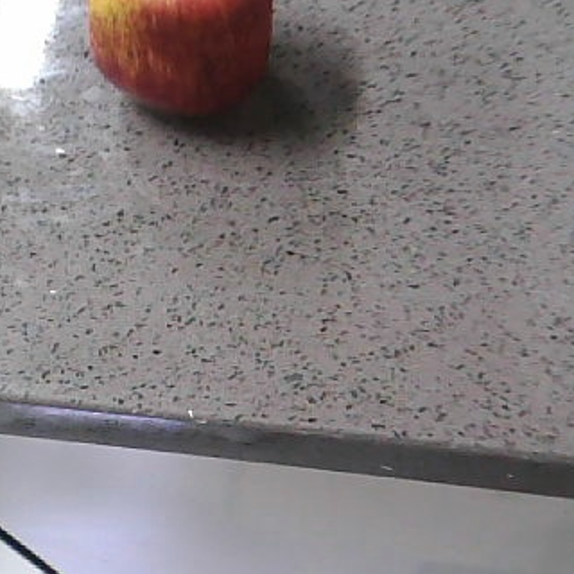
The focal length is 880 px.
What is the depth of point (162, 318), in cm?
30.7
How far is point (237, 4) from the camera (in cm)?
30.1
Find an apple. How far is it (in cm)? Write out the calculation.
Position in the image: (183, 26)
Edge pixels: (88, 29), (271, 29)
Span in the image = 271 - 88 = 183 px
Physical span: about 6.4 cm
Distance from the camera = focal length * physical span / span in the image = 880 * 6.4 / 183 = 30.8 cm
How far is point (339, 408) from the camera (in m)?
0.29
